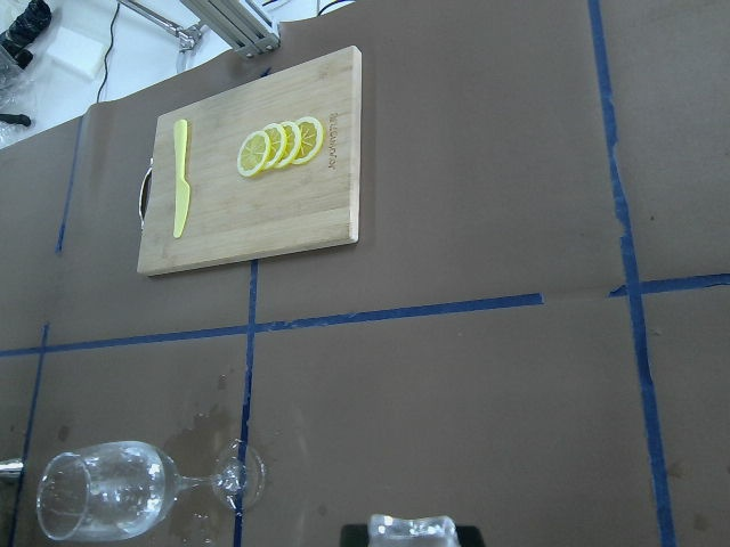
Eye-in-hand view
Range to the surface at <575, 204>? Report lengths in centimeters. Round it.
About 47 cm.
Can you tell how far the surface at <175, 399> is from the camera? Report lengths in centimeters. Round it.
About 63 cm.
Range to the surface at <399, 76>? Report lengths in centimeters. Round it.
About 59 cm.
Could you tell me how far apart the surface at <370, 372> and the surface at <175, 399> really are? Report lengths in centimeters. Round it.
About 27 cm.
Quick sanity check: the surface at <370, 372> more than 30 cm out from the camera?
Yes.
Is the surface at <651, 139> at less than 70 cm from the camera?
Yes.
